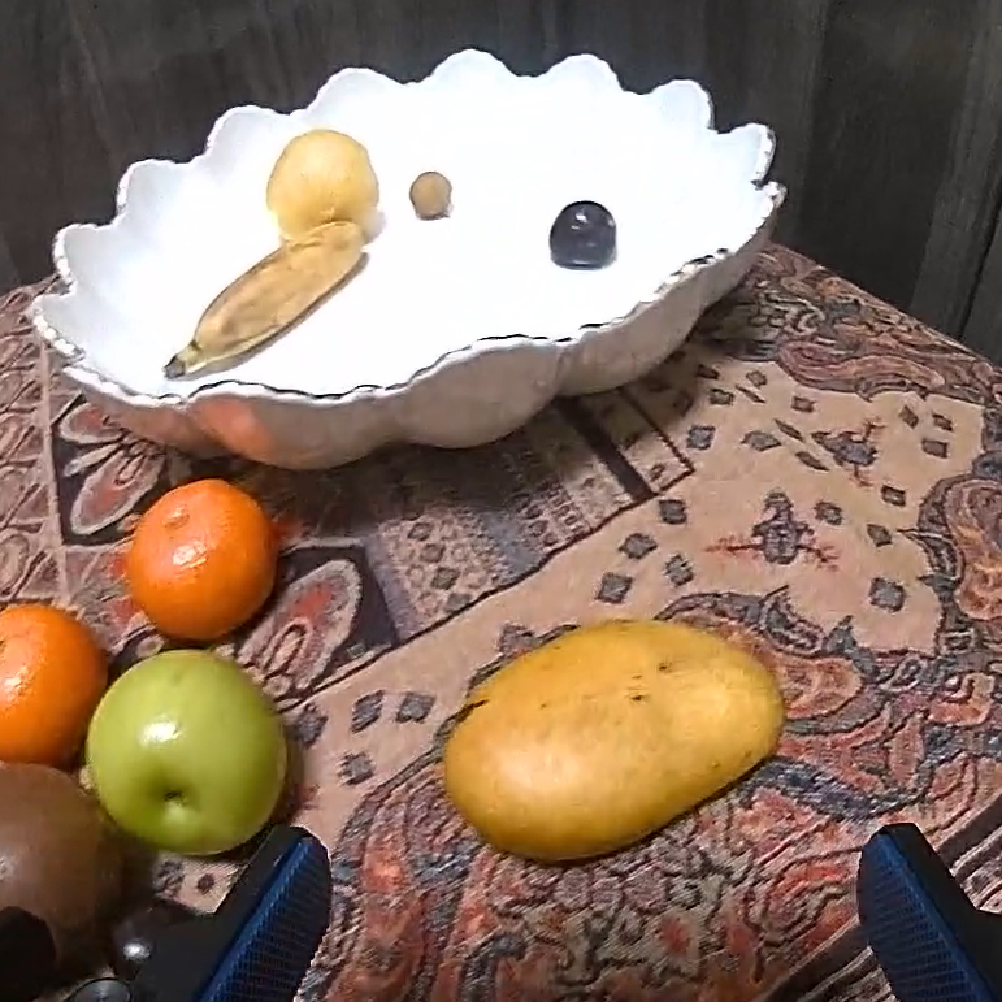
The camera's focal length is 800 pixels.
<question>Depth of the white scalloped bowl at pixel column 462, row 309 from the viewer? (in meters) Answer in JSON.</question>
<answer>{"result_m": 0.301}</answer>
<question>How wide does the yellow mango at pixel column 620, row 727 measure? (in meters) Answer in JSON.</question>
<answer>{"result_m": 0.046}</answer>
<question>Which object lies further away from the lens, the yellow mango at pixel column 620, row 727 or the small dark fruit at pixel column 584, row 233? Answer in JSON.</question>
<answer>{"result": "small dark fruit"}</answer>
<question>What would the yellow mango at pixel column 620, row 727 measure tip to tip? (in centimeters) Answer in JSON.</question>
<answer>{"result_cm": 7.1}</answer>
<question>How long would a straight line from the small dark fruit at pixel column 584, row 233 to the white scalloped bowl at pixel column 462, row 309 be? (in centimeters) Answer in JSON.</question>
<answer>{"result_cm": 5.9}</answer>
